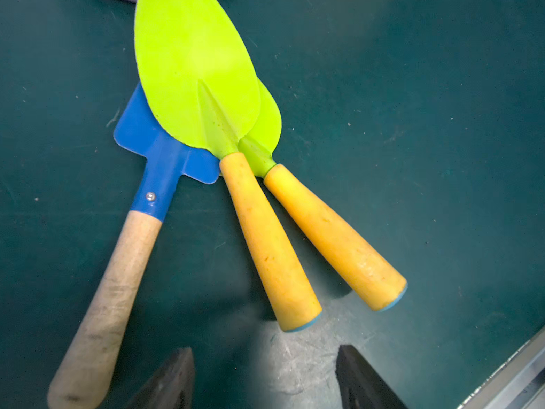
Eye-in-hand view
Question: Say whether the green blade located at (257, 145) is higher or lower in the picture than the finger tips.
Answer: Higher.

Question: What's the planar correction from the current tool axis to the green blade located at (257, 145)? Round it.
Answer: 1 cm to the left / 6 cm up.

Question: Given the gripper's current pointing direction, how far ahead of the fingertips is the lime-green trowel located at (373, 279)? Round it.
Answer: 4 cm.

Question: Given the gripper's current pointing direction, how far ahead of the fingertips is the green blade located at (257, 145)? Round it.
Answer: 9 cm.

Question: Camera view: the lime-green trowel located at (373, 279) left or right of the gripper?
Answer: Right.

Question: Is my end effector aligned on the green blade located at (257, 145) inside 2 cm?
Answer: No.

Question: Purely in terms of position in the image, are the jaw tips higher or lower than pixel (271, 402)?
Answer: Higher.

